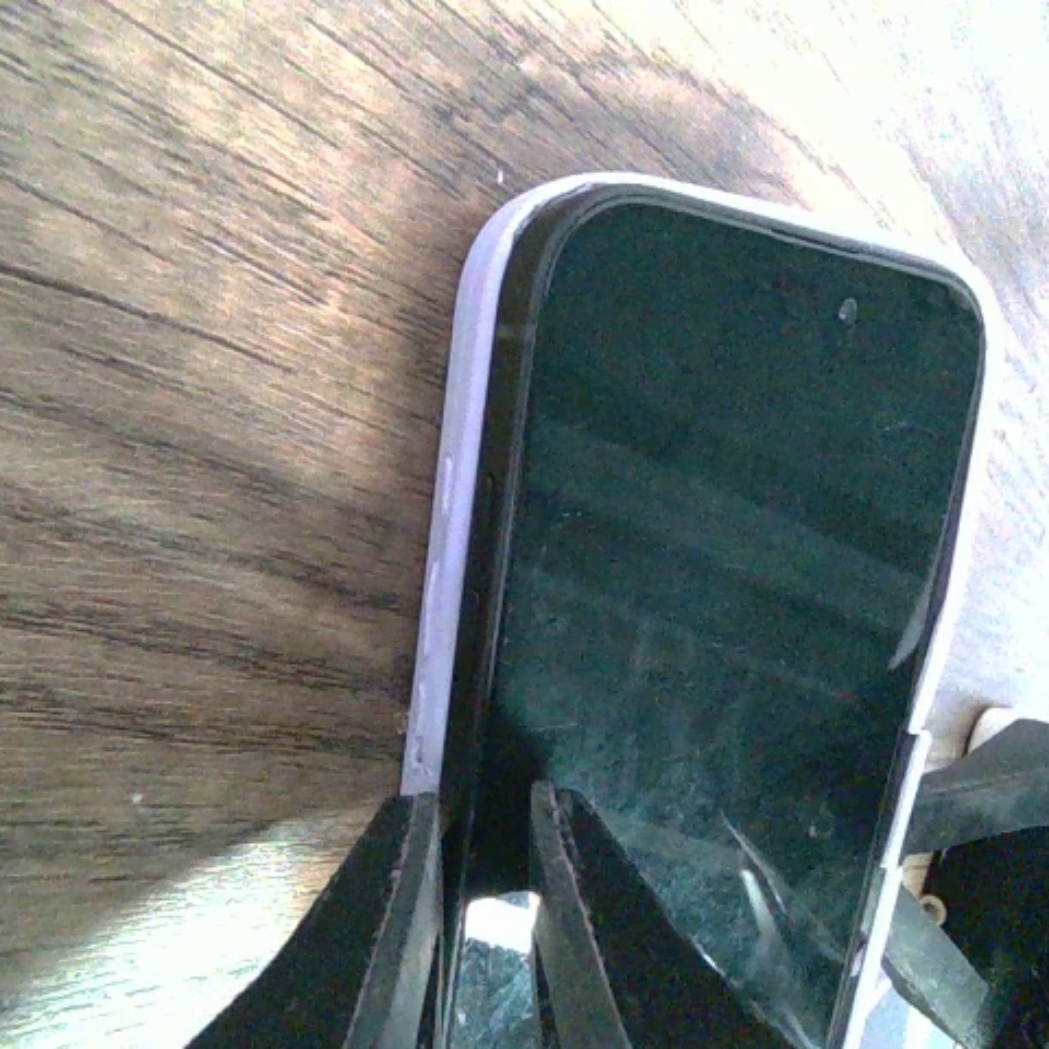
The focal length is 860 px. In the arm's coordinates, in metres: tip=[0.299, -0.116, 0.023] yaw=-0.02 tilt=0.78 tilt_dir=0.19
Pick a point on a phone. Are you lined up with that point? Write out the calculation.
Phone: pixel (733, 658)
Going straight down, the gripper lands at: (476, 839)
Error right in the picture ~ 0.037 m
Error up in the picture ~ 0.013 m
Picture right, in the arm's axes = (cos(yaw), sin(yaw)) = (cos(-0.02), sin(-0.02)) = (1.000, -0.020)
Picture up, in the arm's axes = (-sin(yaw), cos(yaw)) = (0.020, 1.000)
Move = error right * picture right + error up * picture up = 0.037 * (1.000, -0.020) + 0.013 * (0.020, 1.000) = (0.037, 0.012) m
New position = tip + move = (0.299, -0.116) + (0.037, 0.012) = (0.336, -0.104) m
Distance to move = sqrt(0.037**2 + 0.012**2) = 0.039 m
Lined up (within 0.02 m)? 0.039 >= 0.02, so no
